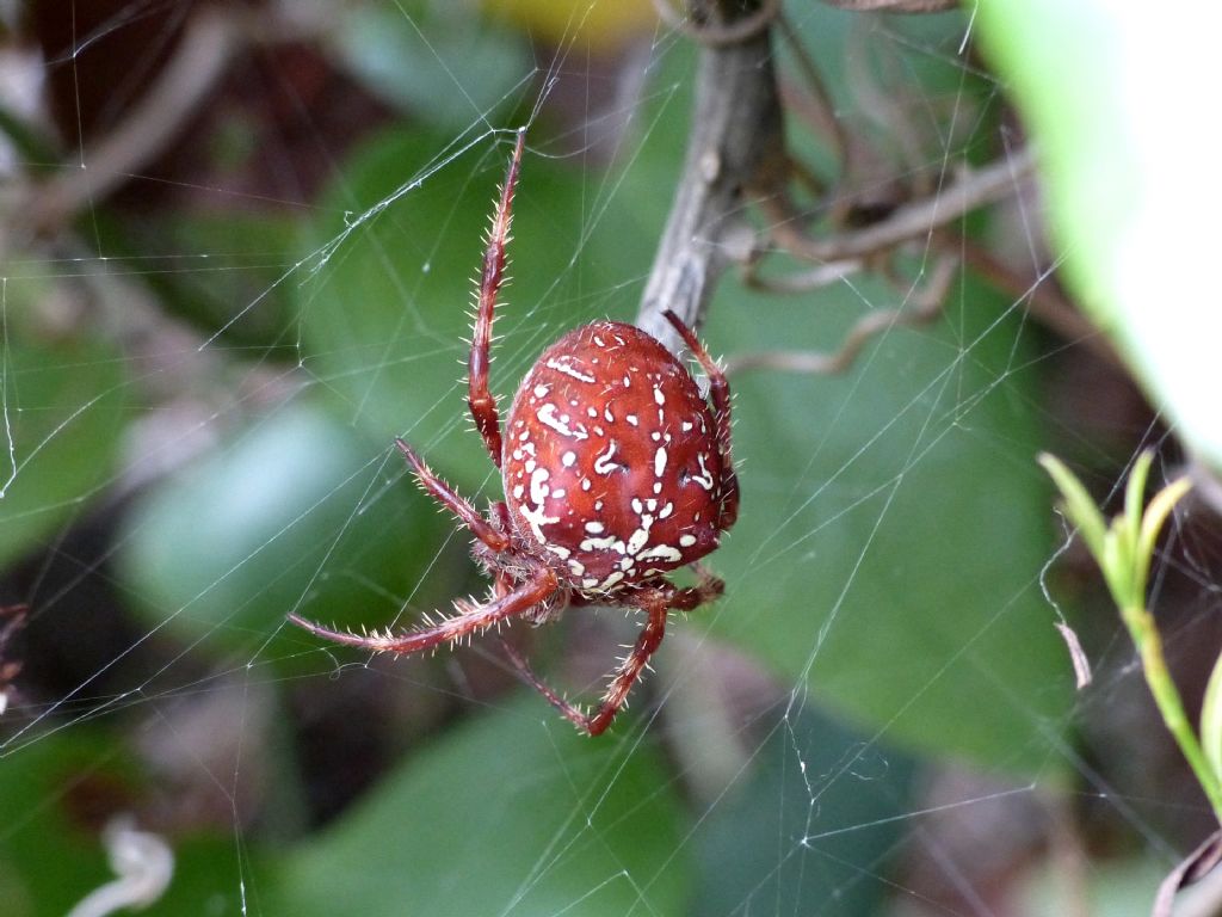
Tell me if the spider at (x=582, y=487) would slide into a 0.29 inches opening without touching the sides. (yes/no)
no
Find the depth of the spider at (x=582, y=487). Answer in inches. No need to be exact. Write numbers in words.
three inches
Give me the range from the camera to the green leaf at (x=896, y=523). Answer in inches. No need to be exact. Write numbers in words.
four inches
